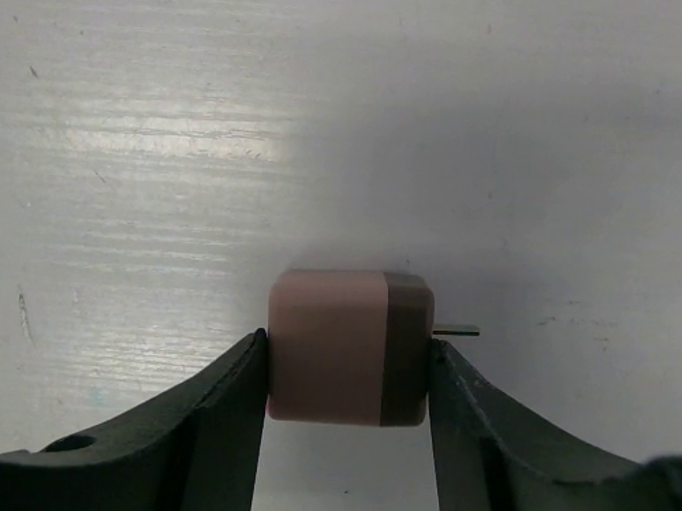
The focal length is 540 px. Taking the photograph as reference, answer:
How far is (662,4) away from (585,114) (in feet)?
0.12

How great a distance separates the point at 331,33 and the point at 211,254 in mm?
73

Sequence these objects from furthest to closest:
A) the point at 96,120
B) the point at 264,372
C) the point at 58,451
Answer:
the point at 96,120, the point at 264,372, the point at 58,451

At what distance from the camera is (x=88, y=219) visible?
161 mm

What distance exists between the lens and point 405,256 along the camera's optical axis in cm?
16.4

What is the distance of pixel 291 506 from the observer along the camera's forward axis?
17.8cm

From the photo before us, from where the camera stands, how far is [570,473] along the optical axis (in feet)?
0.19

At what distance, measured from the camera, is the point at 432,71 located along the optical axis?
0.511 ft

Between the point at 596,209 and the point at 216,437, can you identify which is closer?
the point at 216,437

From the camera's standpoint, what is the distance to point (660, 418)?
0.575 ft

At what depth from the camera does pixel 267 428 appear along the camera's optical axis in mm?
173

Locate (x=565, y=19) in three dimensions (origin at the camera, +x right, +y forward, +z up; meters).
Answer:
(0.065, 0.154, 0.068)

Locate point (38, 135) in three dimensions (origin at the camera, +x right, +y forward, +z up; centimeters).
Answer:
(-8.5, 15.7, 3.4)

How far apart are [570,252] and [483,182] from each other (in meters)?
0.04

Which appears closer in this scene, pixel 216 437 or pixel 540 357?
pixel 216 437

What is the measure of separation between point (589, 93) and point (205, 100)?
0.11m

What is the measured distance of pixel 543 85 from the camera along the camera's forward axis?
0.16 m

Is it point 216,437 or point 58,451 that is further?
point 216,437

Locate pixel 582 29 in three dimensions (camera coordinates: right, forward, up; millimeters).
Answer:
(70, 154, 66)

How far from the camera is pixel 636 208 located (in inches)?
6.42

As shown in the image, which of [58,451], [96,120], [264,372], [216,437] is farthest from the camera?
[96,120]

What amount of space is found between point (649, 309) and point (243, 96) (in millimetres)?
144

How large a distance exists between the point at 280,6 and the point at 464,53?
5.3 cm
